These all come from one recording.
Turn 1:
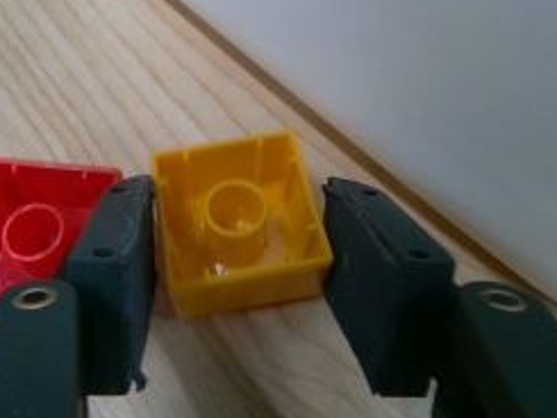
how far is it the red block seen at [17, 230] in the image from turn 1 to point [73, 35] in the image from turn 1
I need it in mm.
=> 90 mm
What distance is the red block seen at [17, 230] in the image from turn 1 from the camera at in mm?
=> 86 mm
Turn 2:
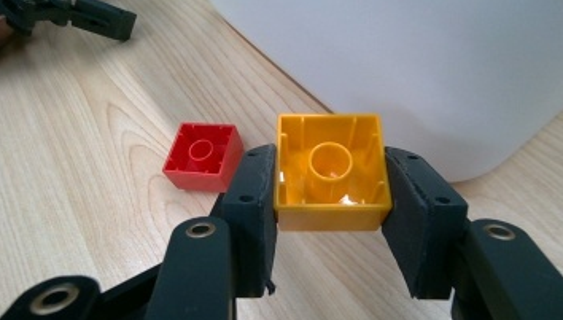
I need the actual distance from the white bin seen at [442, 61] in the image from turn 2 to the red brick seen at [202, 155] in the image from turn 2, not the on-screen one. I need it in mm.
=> 128 mm
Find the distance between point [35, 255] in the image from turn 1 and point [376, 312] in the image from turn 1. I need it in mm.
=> 63 mm
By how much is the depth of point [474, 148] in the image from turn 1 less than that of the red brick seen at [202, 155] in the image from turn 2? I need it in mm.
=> 95 mm
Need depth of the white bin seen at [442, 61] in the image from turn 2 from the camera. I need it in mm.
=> 104 mm
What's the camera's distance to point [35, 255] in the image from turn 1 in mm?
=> 90 mm
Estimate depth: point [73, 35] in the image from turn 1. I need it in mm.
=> 150 mm
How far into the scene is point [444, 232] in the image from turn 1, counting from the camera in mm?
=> 126 mm
